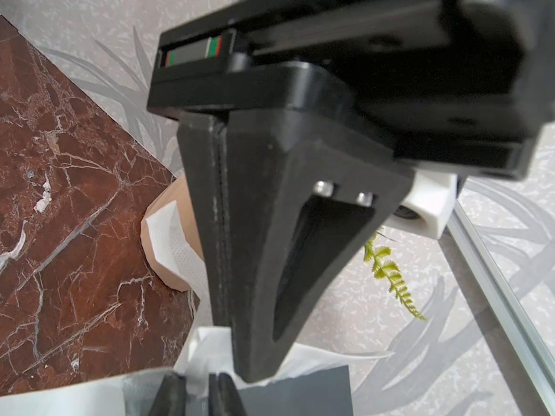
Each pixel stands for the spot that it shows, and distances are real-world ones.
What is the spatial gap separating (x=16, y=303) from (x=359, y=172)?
35.4cm

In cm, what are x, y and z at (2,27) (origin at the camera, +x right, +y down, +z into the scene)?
(-38.9, -24.3, 37.4)

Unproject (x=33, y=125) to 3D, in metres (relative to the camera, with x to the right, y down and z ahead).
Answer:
(-0.326, -0.105, 0.365)

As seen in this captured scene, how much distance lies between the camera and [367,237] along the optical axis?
113 mm

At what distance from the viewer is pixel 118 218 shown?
44.4 cm

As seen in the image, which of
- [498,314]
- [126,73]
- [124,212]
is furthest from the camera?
[126,73]

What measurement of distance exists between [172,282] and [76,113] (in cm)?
29.3

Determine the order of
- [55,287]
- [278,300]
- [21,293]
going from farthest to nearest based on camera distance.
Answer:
[55,287]
[21,293]
[278,300]

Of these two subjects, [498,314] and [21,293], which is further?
[498,314]

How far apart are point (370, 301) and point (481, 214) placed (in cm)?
22.0

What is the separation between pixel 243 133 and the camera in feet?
0.239

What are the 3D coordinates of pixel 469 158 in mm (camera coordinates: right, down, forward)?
(46, -12, 94)

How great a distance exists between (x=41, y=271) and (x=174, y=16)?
0.412 metres

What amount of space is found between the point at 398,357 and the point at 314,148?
1.872ft

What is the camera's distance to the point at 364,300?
639mm

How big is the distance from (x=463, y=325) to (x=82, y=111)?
0.654m

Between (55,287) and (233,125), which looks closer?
(233,125)

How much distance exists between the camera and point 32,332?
281mm

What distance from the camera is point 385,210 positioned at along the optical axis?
112 mm

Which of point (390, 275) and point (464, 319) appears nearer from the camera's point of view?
point (390, 275)

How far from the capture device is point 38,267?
30.9 cm

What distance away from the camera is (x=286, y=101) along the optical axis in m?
0.068

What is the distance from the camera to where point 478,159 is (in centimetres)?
9.3
